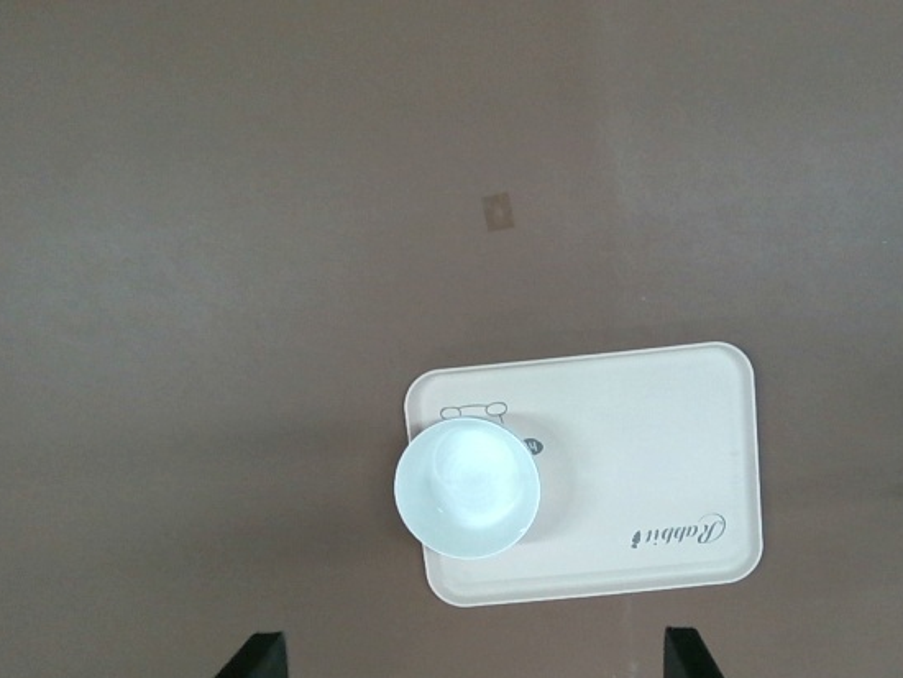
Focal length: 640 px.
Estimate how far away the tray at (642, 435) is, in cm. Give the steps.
Physical span ≈ 21.9 cm
Edges: (575, 357), (598, 594)
Span in pixels = √((598 − 575)² + (594 − 357)²) = 238 px
Distance = focal length × physical span / span in pixels = 640 × 21.9 / 238 = 58.9 cm
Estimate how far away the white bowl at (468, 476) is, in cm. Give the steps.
Physical span ≈ 11.9 cm
Edges: (394, 487), (539, 487)
Span in pixels = 539 − 394 = 145 px
Distance = focal length × physical span / span in pixels = 640 × 11.9 / 145 = 52.5 cm
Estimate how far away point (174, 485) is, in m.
0.583
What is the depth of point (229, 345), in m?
0.565
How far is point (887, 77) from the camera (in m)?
0.522
